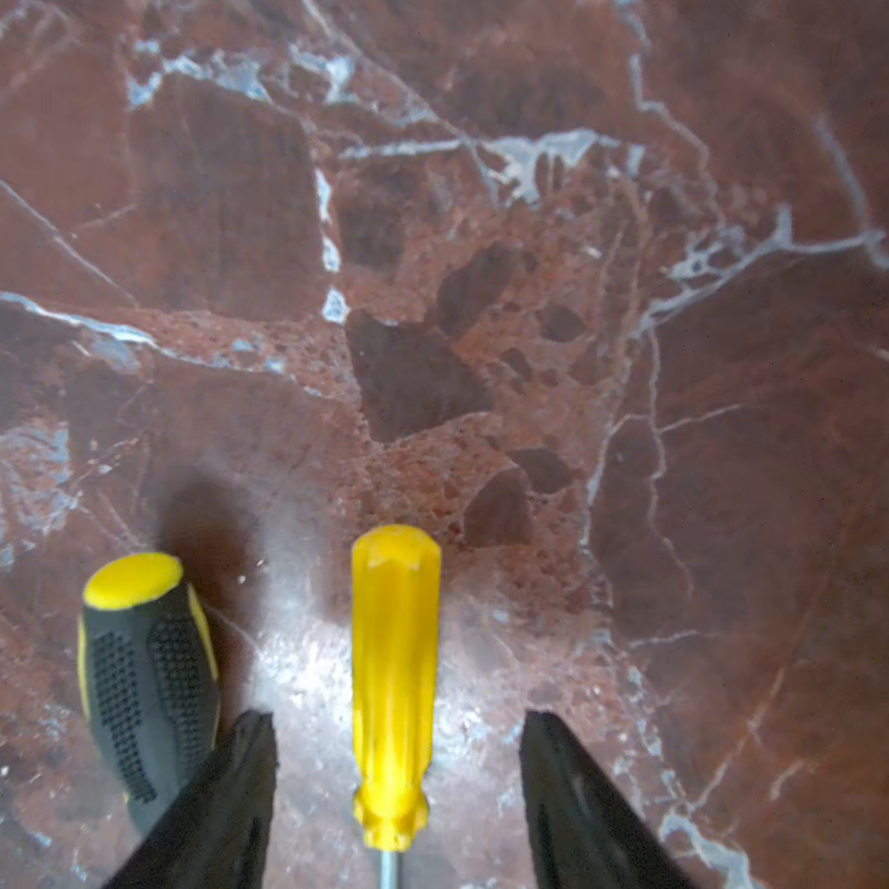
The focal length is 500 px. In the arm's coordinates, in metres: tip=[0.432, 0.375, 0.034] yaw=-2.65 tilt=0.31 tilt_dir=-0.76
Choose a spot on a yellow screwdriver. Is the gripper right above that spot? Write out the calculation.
Yellow screwdriver: at (395, 677)
Going straight down, the gripper lands at: (402, 713)
Offset right in the picture ≈ -0.002 m
Offset up in the picture ≈ 0.008 m
Picture right, in the arm's axes = (cos(yaw), sin(yaw)) = (cos(-2.65), sin(-2.65)) = (-0.882, -0.472)
Picture up, in the arm's axes = (-sin(yaw), cos(yaw)) = (0.472, -0.882)
Move = offset right * picture right + offset up * picture up = -0.002 * (-0.882, -0.472) + 0.008 * (0.472, -0.882) = (0.006, -0.006) m
Target = tip + move = (0.432, 0.375) + (0.006, -0.006) = (0.438, 0.369) m
Distance to move = sqrt(0.006^2 + (-0.006)^2) = 0.008 m
Lined up (within 0.02 m)? 0.008 < 0.02, so yes
